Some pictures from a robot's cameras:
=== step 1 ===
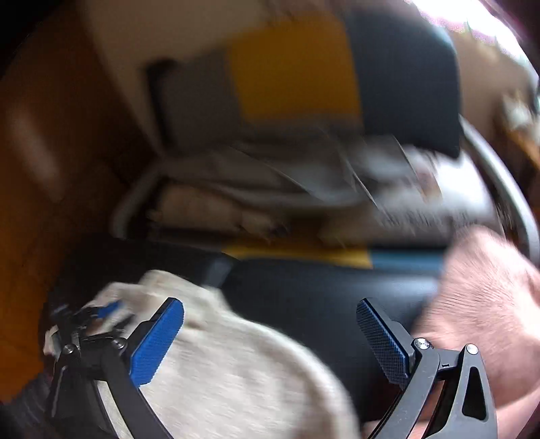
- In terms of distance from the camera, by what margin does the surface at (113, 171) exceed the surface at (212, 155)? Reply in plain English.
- Around 12.6 inches, I think.
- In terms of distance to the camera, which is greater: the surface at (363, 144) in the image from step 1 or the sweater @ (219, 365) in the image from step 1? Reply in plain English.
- the surface at (363, 144) in the image from step 1
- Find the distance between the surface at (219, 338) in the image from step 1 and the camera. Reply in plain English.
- Estimated at 8.3 inches.
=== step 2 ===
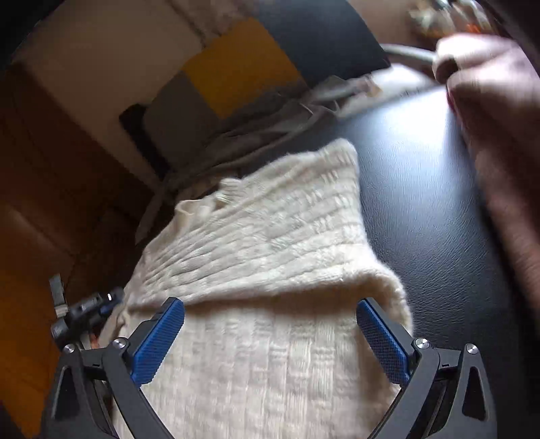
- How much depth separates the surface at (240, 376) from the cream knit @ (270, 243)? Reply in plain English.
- My estimate is 2.4 inches.
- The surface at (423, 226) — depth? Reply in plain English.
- It's 5.3 inches away.
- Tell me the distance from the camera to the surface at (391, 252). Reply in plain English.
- 5.6 inches, roughly.
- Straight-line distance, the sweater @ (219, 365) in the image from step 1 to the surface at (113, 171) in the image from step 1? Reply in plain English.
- Somewhere around 49.8 inches.
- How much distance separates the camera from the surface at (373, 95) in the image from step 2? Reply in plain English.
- Maybe 16.9 inches.
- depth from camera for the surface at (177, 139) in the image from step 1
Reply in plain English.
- About 30.8 inches from the camera.
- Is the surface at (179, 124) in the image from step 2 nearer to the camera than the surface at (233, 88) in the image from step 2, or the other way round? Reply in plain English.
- The surface at (233, 88) in the image from step 2.
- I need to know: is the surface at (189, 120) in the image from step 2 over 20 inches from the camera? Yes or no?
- Yes
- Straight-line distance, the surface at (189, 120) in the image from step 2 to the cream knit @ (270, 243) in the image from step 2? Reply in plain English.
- approx 34.9 inches
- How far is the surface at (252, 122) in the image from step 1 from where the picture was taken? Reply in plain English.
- Estimated at 24.5 inches.
